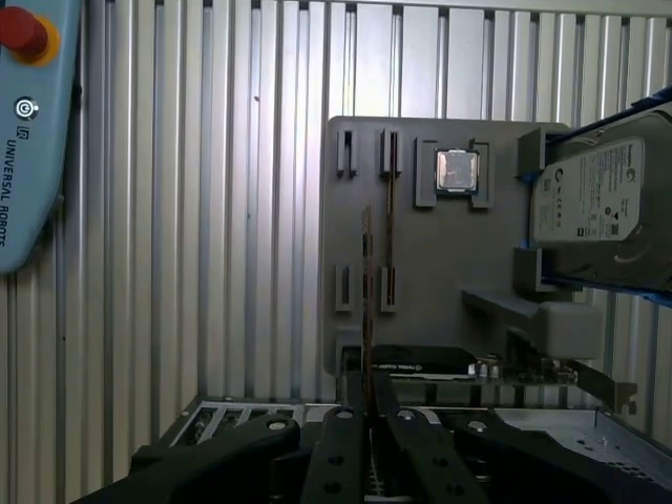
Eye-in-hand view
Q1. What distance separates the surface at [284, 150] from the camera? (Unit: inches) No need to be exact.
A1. 14 inches

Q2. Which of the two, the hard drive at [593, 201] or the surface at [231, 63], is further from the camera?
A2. The surface at [231, 63]

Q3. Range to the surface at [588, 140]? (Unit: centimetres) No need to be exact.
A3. 27 centimetres

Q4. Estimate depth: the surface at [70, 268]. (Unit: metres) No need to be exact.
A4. 0.34 metres

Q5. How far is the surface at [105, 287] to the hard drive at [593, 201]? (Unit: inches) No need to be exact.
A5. 15 inches

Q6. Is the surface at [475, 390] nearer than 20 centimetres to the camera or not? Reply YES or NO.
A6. NO

